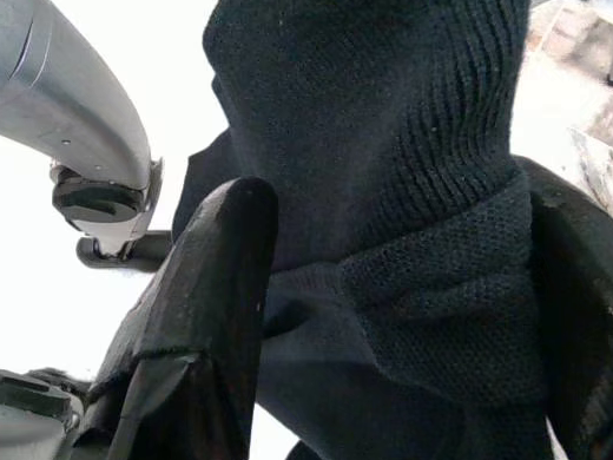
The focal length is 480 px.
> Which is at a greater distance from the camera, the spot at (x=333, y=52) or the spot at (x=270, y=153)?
The spot at (x=270, y=153).
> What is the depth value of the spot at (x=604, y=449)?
0.061 m.
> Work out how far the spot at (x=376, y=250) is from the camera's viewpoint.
0.074 m.
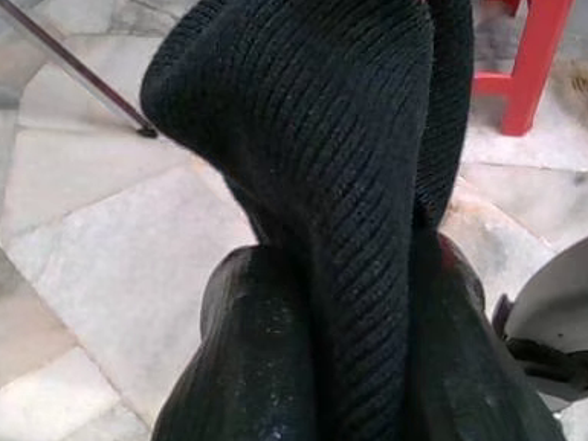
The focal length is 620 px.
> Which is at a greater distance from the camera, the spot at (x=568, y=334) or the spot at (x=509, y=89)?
The spot at (x=509, y=89).
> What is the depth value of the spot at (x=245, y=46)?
0.067 m.
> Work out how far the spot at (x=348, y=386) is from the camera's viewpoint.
0.060 m.
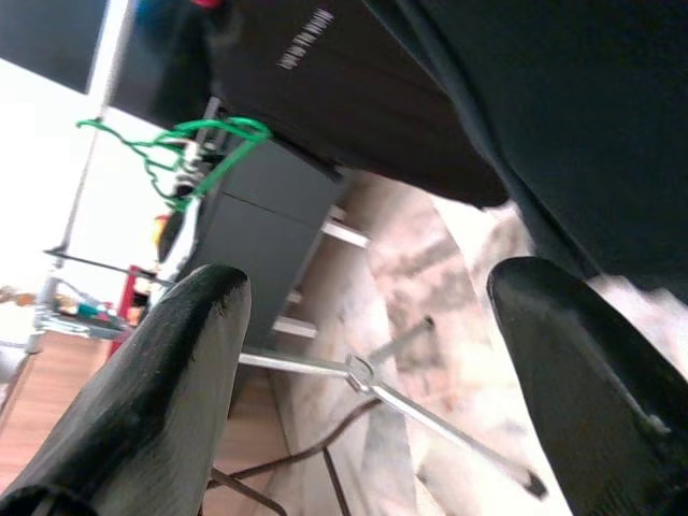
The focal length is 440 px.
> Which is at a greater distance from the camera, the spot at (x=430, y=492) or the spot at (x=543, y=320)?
The spot at (x=430, y=492).
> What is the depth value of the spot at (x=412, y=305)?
1.122 m.
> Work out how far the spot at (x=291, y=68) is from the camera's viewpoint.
0.509 m.
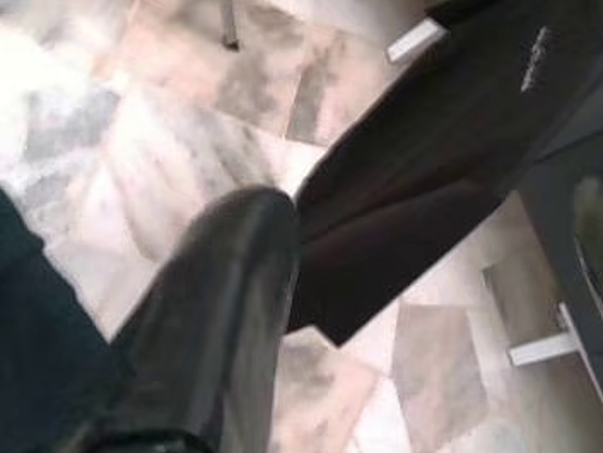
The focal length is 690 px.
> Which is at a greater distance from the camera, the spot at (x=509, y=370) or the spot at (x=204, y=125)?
The spot at (x=509, y=370).
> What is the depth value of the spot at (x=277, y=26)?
1.325 m.
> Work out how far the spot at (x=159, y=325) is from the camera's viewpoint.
0.066 m.
